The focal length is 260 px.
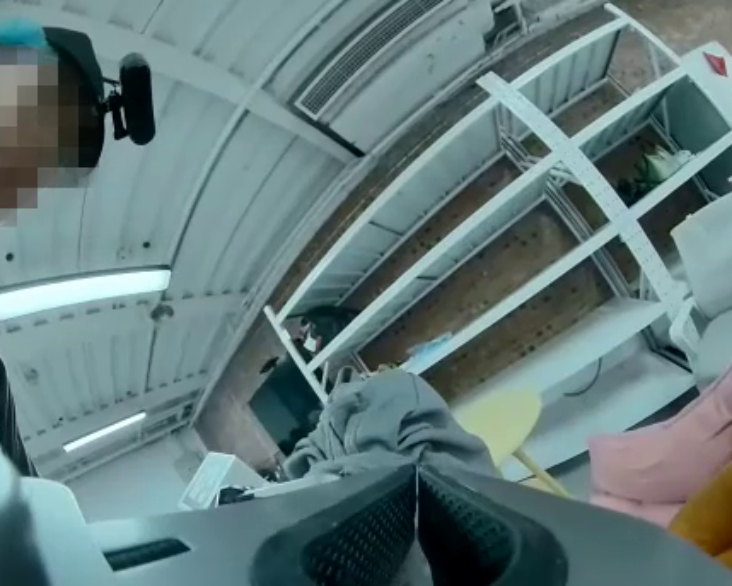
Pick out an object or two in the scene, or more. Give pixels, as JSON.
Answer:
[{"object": "cloth", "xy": [384, 416]}]

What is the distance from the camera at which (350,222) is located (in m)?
2.403

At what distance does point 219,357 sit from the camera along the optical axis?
3707 millimetres

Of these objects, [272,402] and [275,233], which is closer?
[272,402]

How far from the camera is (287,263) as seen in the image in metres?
2.761

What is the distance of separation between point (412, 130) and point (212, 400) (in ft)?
16.111

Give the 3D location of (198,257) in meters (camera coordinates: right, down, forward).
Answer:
(-1.612, -0.386, 2.412)

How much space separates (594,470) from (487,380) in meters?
1.410

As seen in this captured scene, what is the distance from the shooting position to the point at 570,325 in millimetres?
1453

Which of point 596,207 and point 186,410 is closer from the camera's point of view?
point 596,207

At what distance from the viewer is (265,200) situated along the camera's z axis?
2.389 m

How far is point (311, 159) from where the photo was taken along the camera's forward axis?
228.7 cm

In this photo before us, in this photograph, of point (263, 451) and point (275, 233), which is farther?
point (263, 451)

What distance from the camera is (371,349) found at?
2331 millimetres

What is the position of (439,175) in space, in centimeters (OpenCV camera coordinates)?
(42.9, -75.0, 154.9)

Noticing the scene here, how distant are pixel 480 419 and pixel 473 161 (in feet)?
5.312

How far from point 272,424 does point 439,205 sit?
2.595 m

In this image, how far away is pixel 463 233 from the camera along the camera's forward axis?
121.3 cm
